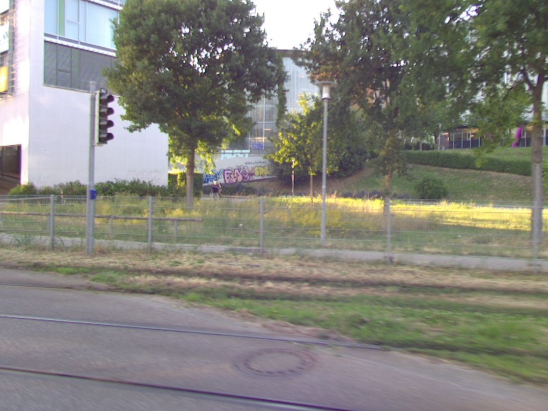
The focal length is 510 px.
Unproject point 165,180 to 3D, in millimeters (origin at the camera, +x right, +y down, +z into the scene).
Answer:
(-7716, -1758, 36737)

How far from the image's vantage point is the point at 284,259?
10.1m

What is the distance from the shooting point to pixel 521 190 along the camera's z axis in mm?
46453

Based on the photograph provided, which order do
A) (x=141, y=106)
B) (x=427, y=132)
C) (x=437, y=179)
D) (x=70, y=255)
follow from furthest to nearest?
1. (x=437, y=179)
2. (x=141, y=106)
3. (x=427, y=132)
4. (x=70, y=255)

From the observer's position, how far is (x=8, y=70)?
101 feet

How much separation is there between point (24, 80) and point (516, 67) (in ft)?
87.0

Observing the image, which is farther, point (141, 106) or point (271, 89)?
point (271, 89)

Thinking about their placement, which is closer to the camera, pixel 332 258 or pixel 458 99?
pixel 332 258

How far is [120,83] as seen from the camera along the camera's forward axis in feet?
74.6

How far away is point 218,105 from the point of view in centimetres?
2282

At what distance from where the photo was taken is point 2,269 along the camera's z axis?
9.60 m

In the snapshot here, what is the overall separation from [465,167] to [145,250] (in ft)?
159

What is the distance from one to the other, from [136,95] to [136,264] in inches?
535

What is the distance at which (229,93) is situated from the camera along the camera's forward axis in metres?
22.5

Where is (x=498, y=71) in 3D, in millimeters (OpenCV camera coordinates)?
(6321, -3655, 13919)

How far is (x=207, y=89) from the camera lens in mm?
23613

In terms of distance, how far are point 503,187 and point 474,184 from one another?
9.58 feet

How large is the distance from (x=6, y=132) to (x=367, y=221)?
24632 millimetres

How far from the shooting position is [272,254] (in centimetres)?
1056

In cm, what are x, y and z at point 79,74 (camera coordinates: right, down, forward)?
(-1241, -816, 3279)

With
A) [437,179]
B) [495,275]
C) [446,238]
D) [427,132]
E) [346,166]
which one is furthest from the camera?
[346,166]

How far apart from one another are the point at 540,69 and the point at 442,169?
140 ft

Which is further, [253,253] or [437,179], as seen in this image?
[437,179]
